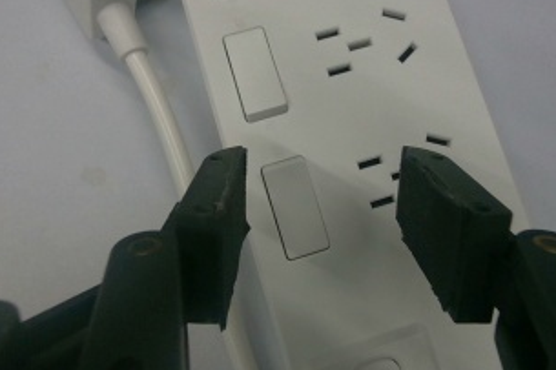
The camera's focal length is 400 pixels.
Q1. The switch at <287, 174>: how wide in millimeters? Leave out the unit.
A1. 13

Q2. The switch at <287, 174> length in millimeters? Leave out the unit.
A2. 29

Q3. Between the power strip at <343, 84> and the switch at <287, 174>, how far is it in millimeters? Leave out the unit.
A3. 34

